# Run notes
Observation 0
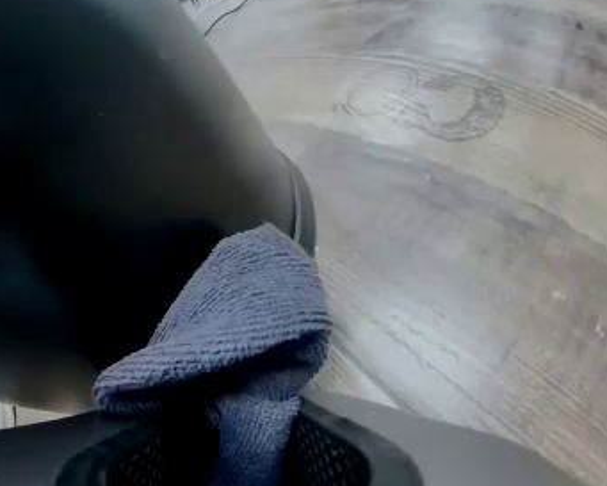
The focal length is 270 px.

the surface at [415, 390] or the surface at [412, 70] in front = The surface at [415, 390].
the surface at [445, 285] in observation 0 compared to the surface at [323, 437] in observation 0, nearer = The surface at [323, 437] in observation 0.
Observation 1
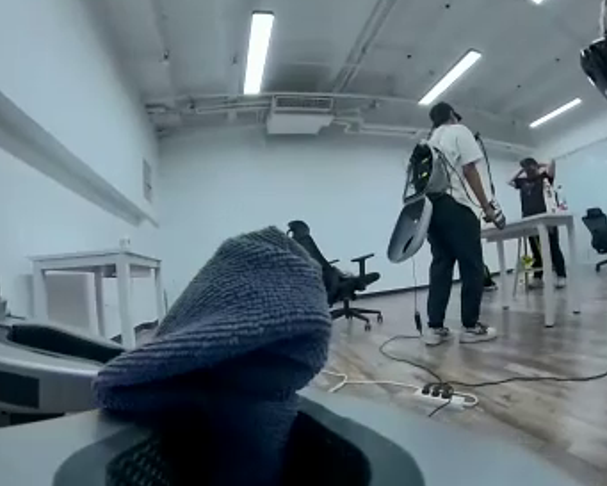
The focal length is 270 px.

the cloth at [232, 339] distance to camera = 0.061 m.
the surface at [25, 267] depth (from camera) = 0.997 m.
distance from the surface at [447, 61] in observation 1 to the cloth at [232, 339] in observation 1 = 4.673 m.
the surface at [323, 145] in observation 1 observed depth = 4.202 m.
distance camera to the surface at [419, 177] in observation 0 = 0.138 m.
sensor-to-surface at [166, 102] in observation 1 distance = 3.072 m.
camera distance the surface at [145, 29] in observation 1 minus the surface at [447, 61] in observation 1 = -1.383 m.
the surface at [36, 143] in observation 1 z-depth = 1.098 m.
